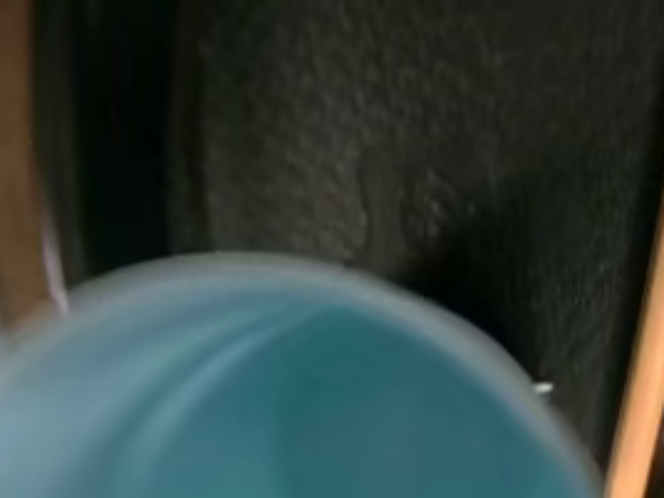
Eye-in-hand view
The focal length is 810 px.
Operator: Estimate the distance between the camera and the spot at pixel column 353, row 387. I need it in meters.
Robot: about 0.164 m
Operator: what depth is the spot at pixel column 590, row 137 at
I need it in meters.
Robot: about 0.135 m
Operator: Determine the additional camera distance of the spot at pixel column 355, row 434 over the spot at pixel column 536, row 63. I need it in meters.
Robot: about 0.029 m
Operator: Determine the distance from the spot at pixel column 45, row 70 to the spot at pixel column 273, row 494. I need it in meters.
Robot: about 0.089 m
Operator: Camera-to-spot at pixel column 45, row 70 range (meters)?
Robot: about 0.161 m
Operator: Depth of the spot at pixel column 258, row 95 from the viewer (meters)?
Robot: about 0.162 m
